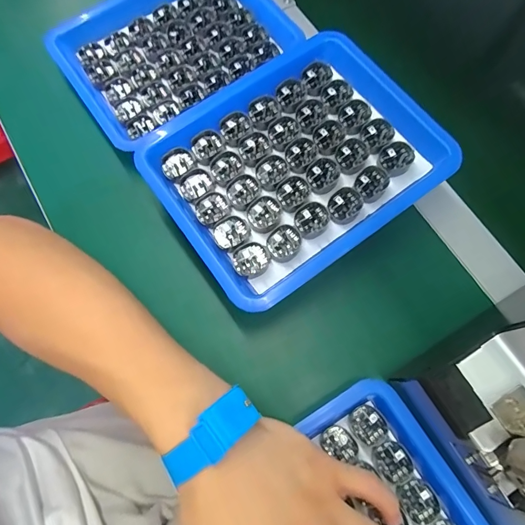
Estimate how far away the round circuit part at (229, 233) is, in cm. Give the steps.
Endpoints: (215, 242), (247, 223)
Real size ≈ 2.9 cm
Apparent size = sqrt((247 - 215)^2 + (242 - 223)^2) = 37 px
Focal length ≈ 380 px
Depth = focal length * real size / apparent size = 380 * 2.9 / 37 = 29.8 cm
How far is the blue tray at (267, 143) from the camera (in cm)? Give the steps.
Endpoints: (189, 243), (404, 91)
Real size ≈ 21.6 cm
Apparent size = sqrt((404 - 189)^2 + (243 - 91)^2) = 263 px
Depth = focal length * real size / apparent size = 380 * 21.6 / 263 = 31.2 cm
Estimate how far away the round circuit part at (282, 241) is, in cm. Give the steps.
Endpoints: (270, 254), (298, 232)
Real size ≈ 2.8 cm
Apparent size = sqrt((298 - 270)^2 + (254 - 232)^2) = 36 px
Depth = focal length * real size / apparent size = 380 * 2.8 / 36 = 29.6 cm
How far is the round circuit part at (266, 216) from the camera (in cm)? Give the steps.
Endpoints: (251, 225), (278, 204)
Real size ≈ 2.8 cm
Apparent size = sqrt((278 - 251)^2 + (225 - 204)^2) = 34 px
Depth = focal length * real size / apparent size = 380 * 2.8 / 34 = 31.3 cm
